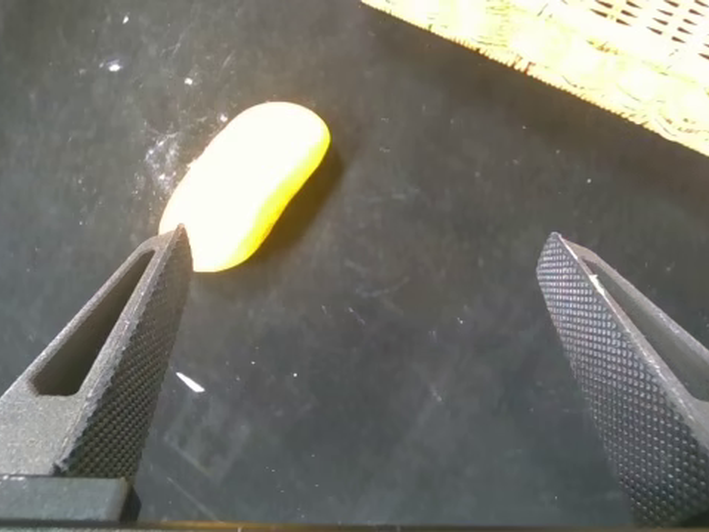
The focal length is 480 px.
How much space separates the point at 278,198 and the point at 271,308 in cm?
7.3

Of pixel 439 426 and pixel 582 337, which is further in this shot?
pixel 439 426

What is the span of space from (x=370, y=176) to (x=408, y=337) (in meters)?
0.101

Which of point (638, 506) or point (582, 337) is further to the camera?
point (582, 337)

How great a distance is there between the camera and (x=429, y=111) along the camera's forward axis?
0.292 m

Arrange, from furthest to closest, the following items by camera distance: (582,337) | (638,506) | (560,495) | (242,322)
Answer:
(242,322) → (560,495) → (582,337) → (638,506)

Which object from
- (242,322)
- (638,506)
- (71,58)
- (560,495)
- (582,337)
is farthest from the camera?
(71,58)

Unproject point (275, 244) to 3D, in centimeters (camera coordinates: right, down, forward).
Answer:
(-5.1, -1.4, 30.8)

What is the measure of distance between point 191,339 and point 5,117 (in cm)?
23.7

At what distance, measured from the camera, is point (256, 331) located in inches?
12.13

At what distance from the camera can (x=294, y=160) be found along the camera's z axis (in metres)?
0.276

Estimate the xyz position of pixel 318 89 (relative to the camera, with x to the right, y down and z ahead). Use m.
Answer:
(-0.023, -0.113, 0.307)

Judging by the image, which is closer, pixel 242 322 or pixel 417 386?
pixel 417 386

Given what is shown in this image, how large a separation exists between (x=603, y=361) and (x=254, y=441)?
0.253 meters

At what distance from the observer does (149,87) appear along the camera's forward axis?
0.333m

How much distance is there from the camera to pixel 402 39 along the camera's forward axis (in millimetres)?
297

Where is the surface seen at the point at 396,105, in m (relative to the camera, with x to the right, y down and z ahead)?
(0.025, -0.098, 0.296)

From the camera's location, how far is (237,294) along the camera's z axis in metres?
0.312

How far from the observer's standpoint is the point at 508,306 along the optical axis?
0.277 m

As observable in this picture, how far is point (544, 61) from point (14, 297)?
39.5cm

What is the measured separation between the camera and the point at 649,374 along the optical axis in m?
0.084

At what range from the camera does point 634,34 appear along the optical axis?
20.6 cm
